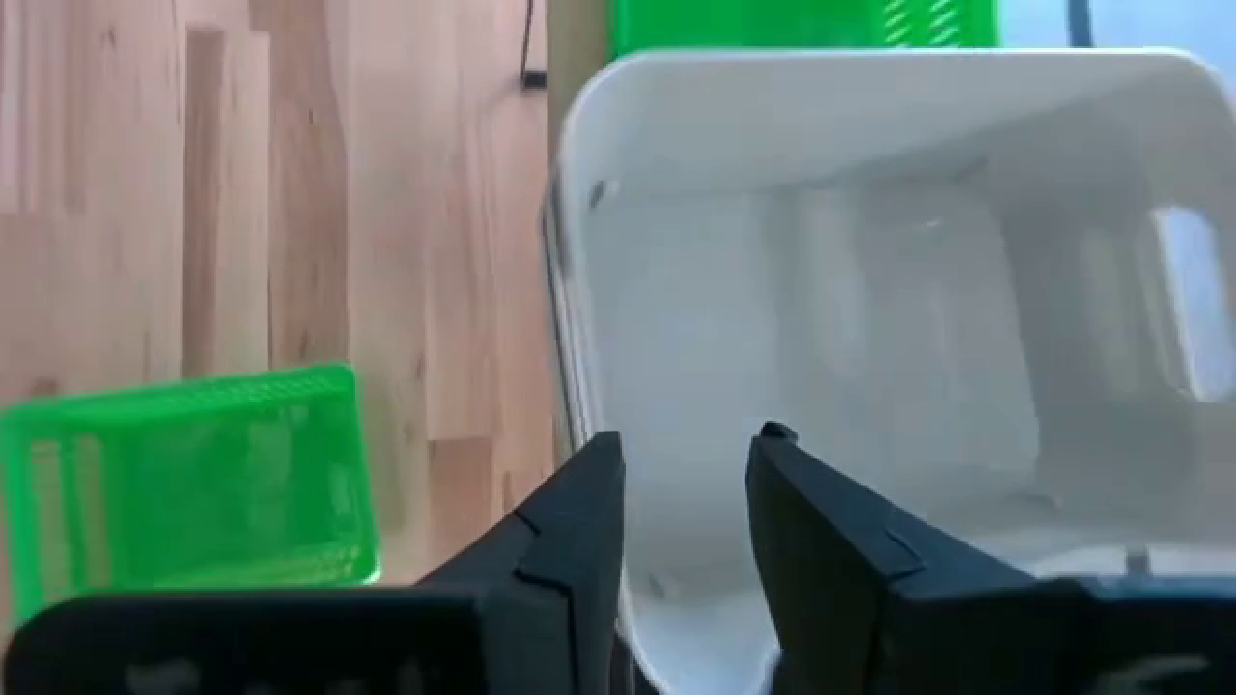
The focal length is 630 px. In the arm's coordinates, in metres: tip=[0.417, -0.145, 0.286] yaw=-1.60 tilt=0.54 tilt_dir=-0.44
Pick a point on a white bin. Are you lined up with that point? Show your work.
White bin: pixel (895, 244)
Where the gripper would land: (535, 441)
Offset right in the picture ≈ 0.119 m
Offset up in the picture ≈ 0.078 m
Picture right, in the arm's axes = (cos(yaw), sin(yaw)) = (cos(-1.60), sin(-1.60)) = (-0.029, -1.000)
Picture up, in the arm's axes = (-sin(yaw), cos(yaw)) = (1.000, -0.029)
Move = offset right * picture right + offset up * picture up = 0.119 * (-0.029, -1.000) + 0.078 * (1.000, -0.029) = (0.075, -0.121) m
New position = tip + move = (0.417, -0.145) + (0.075, -0.121) = (0.492, -0.266) m
Distance to move = sqrt(0.075^2 + (-0.121)^2) = 0.142 m
Lined up (within 0.02 m)? 0.142 >= 0.02, so no
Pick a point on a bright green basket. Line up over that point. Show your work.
Bright green basket: pixel (190, 483)
Where the gripper would land: (535, 441)
Offset right in the picture ≈ -0.191 m
Offset up in the picture ≈ -0.025 m
Picture right, in the arm's axes = (cos(yaw), sin(yaw)) = (cos(-1.60), sin(-1.60)) = (-0.029, -1.000)
Picture up, in the arm's axes = (-sin(yaw), cos(yaw)) = (1.000, -0.029)
Move = offset right * picture right + offset up * picture up = -0.191 * (-0.029, -1.000) + (-0.025) * (1.000, -0.029) = (-0.019, 0.192) m
New position = tip + move = (0.417, -0.145) + (-0.019, 0.192) = (0.398, 0.047) m
Distance to move = sqrt((-0.019)^2 + 0.192^2) = 0.193 m
Already lined up (within 0.02 m)? 0.193 >= 0.02, so no
